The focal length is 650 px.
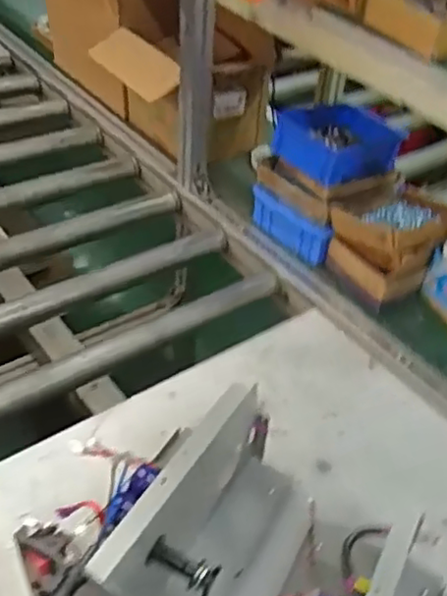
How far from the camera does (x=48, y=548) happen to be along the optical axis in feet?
1.740

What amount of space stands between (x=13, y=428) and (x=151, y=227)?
0.525 metres

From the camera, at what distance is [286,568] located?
0.681 m

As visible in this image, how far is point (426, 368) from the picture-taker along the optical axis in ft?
3.111

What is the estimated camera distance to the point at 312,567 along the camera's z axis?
0.685 m

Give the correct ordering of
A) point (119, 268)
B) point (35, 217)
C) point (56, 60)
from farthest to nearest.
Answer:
point (56, 60) → point (35, 217) → point (119, 268)

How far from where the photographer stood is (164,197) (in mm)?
1265

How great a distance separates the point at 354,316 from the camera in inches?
40.21

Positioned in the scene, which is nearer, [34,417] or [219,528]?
[219,528]

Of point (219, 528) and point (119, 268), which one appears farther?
point (119, 268)

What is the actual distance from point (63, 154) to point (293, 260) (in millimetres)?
593

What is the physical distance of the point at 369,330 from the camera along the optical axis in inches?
39.34

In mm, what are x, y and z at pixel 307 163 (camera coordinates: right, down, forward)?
(140, -221, 1077)

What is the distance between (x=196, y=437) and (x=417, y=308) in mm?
581

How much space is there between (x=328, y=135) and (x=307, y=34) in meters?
0.217

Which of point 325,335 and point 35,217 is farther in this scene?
point 35,217

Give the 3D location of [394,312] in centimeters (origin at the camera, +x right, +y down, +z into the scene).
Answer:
(28.8, 2.5, 107.7)

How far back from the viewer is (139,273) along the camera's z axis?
1124 mm

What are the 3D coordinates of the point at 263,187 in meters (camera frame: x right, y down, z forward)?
(0.071, -0.192, 1.136)

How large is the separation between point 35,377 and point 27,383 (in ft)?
0.046

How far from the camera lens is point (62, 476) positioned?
76.8 centimetres

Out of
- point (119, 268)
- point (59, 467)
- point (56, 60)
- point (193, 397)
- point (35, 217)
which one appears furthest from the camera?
point (56, 60)

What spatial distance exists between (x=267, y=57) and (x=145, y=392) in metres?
0.662
